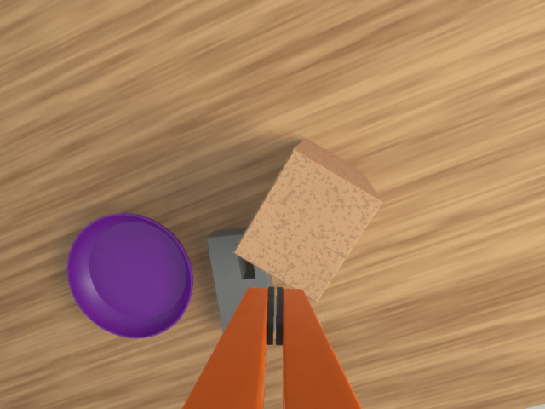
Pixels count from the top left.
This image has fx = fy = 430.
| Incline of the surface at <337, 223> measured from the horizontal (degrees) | 0 |
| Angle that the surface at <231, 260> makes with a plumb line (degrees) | 90 |
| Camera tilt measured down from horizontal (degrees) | 77 |
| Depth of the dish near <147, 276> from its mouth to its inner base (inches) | 0.6 |
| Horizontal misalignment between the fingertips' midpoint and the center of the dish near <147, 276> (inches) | 6.0 |
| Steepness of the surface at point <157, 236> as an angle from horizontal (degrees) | 0 |
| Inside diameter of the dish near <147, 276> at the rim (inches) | 4.0 |
